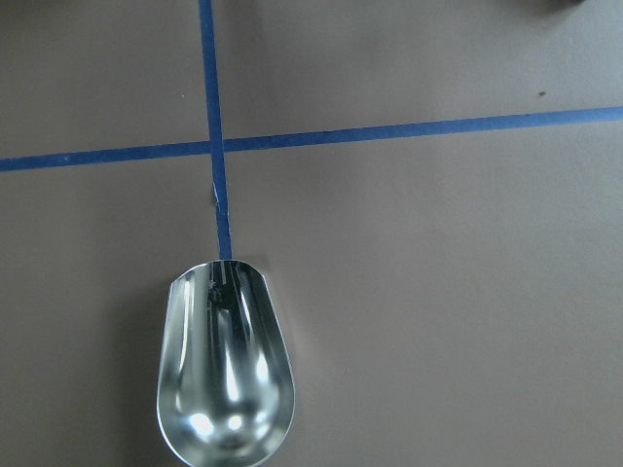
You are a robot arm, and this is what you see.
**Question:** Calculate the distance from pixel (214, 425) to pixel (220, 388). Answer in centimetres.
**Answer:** 2.7 cm.

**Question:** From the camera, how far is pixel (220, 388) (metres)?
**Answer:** 0.332 m.

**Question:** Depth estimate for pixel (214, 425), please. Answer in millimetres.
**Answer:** 331 mm.

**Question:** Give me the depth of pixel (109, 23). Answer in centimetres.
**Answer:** 35.2 cm.

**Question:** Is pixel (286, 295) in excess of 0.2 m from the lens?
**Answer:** Yes.

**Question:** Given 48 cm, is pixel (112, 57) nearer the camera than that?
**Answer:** Yes.

